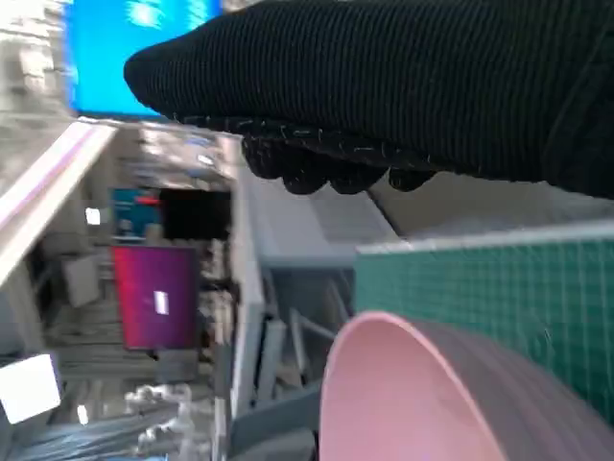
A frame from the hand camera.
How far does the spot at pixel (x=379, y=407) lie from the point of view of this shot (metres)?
0.224
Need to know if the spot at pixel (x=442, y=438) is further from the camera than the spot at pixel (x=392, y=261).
No
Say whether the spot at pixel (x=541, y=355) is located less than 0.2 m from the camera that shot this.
No
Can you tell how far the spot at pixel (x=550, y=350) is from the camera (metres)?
0.233
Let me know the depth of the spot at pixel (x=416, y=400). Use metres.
0.215
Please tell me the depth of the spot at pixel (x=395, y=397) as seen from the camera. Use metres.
0.220
